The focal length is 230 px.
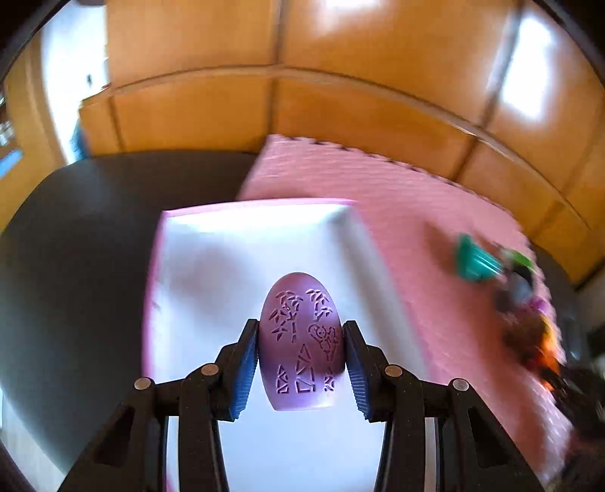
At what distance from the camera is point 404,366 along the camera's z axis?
16.5cm

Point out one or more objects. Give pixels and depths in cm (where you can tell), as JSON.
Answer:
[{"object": "dark table", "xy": [75, 235]}, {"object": "pink foam mat", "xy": [397, 212], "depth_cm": 28.5}, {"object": "shallow white tray", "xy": [211, 273], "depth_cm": 18.9}]

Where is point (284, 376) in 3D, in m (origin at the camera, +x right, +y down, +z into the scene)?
(-0.007, 0.049, 0.095)

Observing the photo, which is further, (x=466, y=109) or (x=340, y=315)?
(x=466, y=109)

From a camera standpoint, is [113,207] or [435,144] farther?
[435,144]

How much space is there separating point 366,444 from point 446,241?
0.861 ft

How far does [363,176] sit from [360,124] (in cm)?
11.3

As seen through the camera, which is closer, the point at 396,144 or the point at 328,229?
the point at 328,229

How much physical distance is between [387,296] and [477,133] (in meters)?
0.392

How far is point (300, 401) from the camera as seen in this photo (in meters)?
0.091

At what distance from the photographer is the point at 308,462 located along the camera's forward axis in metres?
0.116

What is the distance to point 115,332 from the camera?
0.168m

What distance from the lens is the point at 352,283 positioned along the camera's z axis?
0.205 meters

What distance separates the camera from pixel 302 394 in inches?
3.61

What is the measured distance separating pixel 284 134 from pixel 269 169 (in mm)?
132

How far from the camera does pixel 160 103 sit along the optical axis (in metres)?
0.315

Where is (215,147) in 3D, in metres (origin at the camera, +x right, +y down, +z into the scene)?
(-0.170, -0.234, 0.402)

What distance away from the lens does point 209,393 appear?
6.5cm
